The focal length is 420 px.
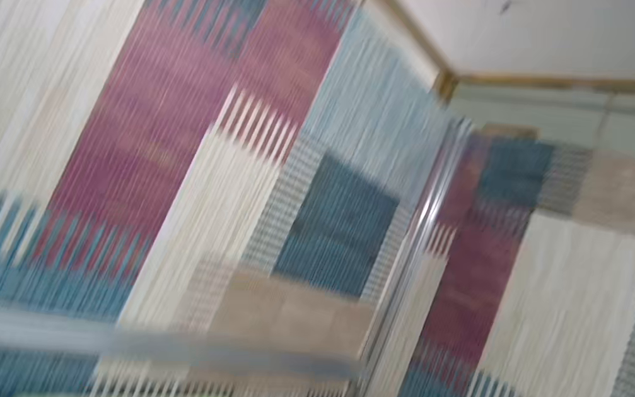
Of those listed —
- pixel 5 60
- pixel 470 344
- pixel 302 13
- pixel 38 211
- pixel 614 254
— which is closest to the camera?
pixel 5 60

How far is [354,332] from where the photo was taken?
0.90 m

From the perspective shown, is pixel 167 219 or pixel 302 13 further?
pixel 302 13

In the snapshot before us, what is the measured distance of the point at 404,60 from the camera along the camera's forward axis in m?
0.79

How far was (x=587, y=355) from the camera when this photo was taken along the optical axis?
2.242 ft

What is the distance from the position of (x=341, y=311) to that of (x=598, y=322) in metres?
0.45

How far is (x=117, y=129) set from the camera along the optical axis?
1.641 ft

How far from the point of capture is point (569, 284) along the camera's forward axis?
0.73m

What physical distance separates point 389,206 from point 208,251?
39.9cm

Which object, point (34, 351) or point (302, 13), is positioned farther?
point (302, 13)

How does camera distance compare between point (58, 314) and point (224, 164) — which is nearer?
point (58, 314)

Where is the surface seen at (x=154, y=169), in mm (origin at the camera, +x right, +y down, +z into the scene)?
(-208, -35, 542)

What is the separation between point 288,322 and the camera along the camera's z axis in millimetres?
770

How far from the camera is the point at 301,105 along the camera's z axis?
65.8 cm

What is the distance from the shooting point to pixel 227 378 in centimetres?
71.5

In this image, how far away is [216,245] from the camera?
2.069 ft

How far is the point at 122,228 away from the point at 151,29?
22.7 centimetres

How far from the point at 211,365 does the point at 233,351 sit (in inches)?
1.50

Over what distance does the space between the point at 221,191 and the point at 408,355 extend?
0.54m

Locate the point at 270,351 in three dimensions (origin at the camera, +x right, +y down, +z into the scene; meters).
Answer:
(-0.081, 0.242, 0.724)

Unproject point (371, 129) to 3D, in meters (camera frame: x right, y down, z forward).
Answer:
(0.097, -0.120, 0.774)

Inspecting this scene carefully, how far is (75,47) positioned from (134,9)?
74mm

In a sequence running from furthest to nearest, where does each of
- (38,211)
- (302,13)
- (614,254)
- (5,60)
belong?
(614,254)
(302,13)
(38,211)
(5,60)
